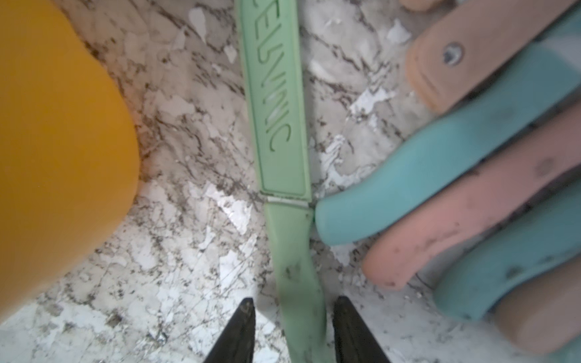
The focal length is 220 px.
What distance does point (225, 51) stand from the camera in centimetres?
7.7

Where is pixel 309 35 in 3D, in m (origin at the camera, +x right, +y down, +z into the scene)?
(0.006, -0.044, 0.074)

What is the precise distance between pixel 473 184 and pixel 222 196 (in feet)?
0.286

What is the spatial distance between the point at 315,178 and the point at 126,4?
8.5 cm

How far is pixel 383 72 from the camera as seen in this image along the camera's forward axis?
75mm

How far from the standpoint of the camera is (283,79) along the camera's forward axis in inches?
2.80

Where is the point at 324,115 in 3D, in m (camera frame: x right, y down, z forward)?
(0.012, -0.022, 0.079)

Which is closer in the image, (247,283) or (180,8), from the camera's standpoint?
(180,8)

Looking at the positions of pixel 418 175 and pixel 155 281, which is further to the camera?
pixel 155 281

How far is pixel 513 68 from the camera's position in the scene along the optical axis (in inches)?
2.56

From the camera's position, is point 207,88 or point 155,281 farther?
point 155,281

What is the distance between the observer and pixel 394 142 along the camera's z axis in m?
0.080

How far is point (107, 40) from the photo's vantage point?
78mm

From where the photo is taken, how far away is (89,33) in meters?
0.078

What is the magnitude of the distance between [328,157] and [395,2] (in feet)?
0.160

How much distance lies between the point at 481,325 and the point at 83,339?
0.628ft

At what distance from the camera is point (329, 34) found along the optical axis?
7.3 cm

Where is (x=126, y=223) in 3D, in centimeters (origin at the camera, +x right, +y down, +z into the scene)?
(-7.1, 1.7, 9.6)

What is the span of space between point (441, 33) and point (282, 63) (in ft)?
0.149

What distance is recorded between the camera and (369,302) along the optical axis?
96mm
